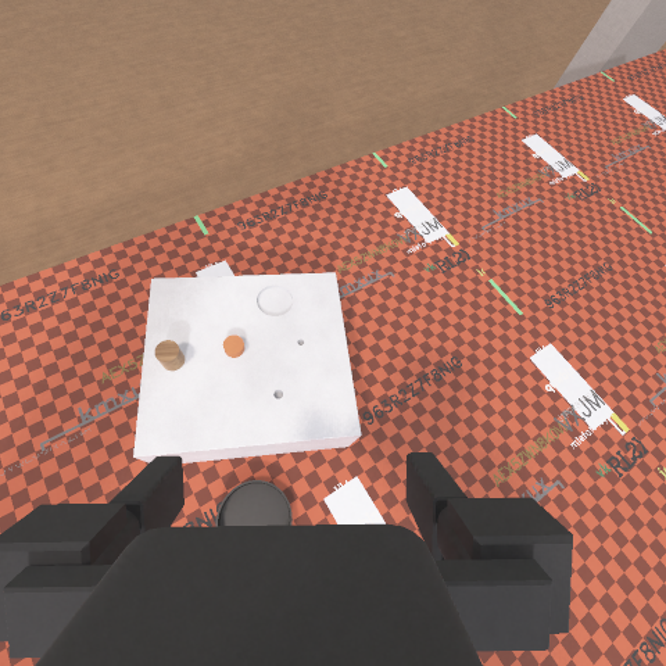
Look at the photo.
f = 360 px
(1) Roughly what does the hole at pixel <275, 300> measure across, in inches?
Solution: 1.2 inches
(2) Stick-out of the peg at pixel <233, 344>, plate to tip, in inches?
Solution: 0.3 inches
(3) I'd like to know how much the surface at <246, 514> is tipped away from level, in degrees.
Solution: 0 deg
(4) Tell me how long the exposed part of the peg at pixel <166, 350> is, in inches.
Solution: 0.7 inches
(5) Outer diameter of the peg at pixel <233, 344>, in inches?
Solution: 0.6 inches
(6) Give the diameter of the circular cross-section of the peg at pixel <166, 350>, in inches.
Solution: 0.7 inches
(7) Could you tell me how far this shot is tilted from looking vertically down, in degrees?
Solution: 27 deg
